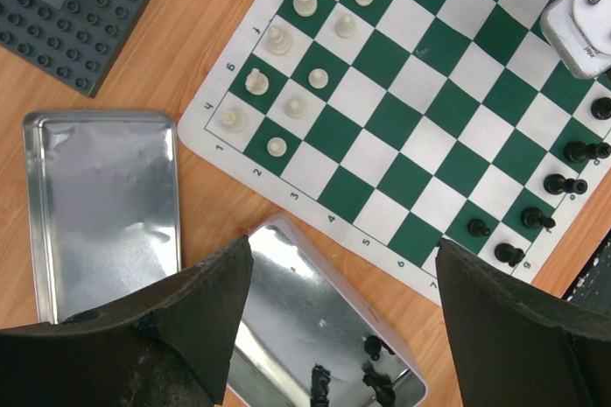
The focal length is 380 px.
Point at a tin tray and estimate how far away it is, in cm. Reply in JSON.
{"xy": [101, 172], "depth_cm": 31.4}
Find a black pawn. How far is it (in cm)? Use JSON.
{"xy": [558, 184], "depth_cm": 32.5}
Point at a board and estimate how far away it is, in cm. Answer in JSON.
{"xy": [445, 117], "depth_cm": 32.5}
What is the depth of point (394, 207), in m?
0.331
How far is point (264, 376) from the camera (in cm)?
34.4
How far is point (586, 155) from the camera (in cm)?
31.1
